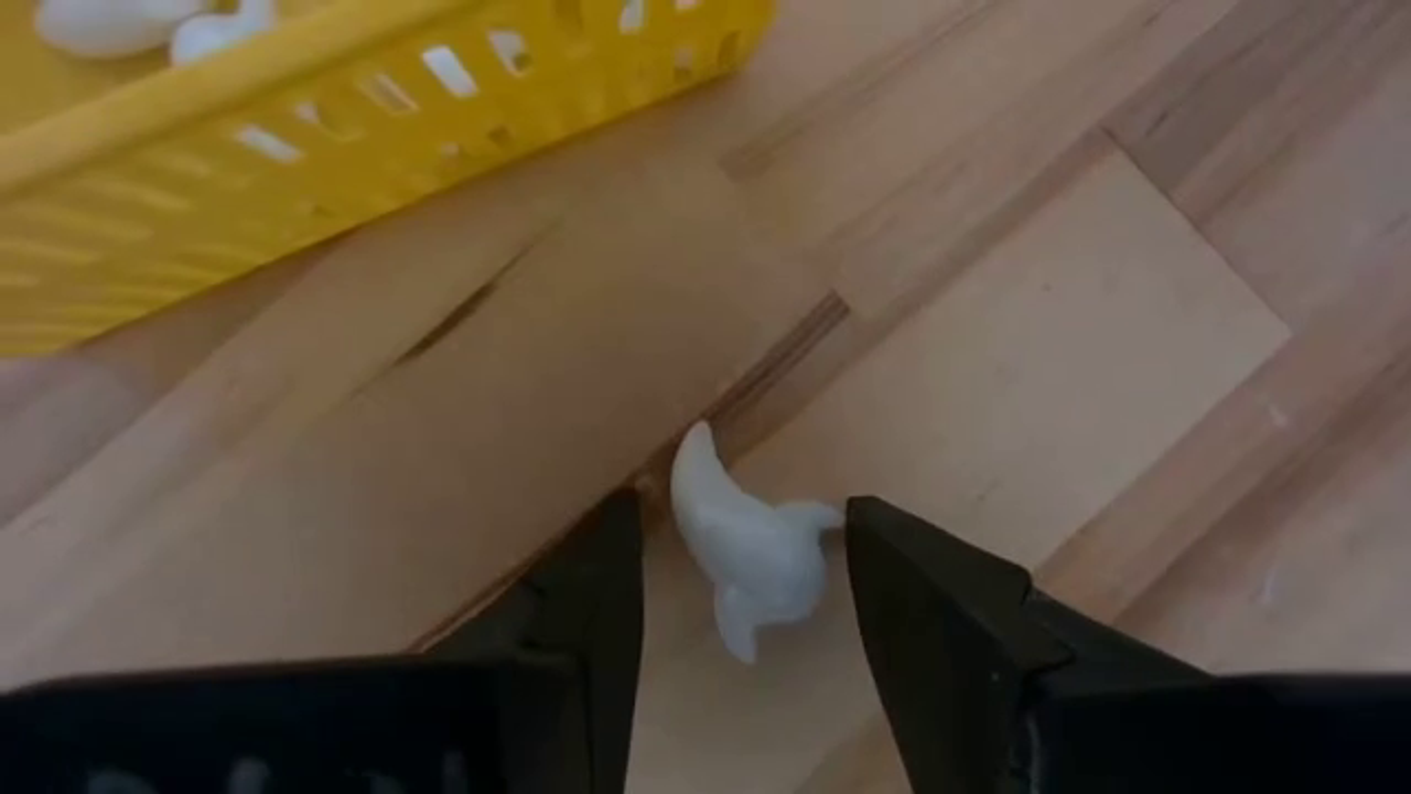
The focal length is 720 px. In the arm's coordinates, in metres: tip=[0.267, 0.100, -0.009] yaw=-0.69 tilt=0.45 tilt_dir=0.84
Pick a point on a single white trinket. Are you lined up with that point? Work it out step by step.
Single white trinket: at (741, 550)
Where the gripper would land: (776, 528)
Offset right in the picture ≈ -0.006 m
Offset up in the picture ≈ -0.004 m
Picture right, in the arm's axes = (cos(yaw), sin(yaw)) = (cos(-0.69), sin(-0.69)) = (0.771, -0.637)
Picture up, in the arm's axes = (-sin(yaw), cos(yaw)) = (0.637, 0.771)
Move = offset right × picture right + offset up × picture up = -0.006 × (0.771, -0.637) + (-0.004) × (0.637, 0.771) = (-0.007, 0.001) m
Goal = tip + move = (0.267, 0.100) + (-0.007, 0.001) = (0.260, 0.101) m
Length of the move = √((-0.007)² + 0.001²) = 0.007 m
Lined up (within 0.02 m)? 0.007 < 0.02, so yes
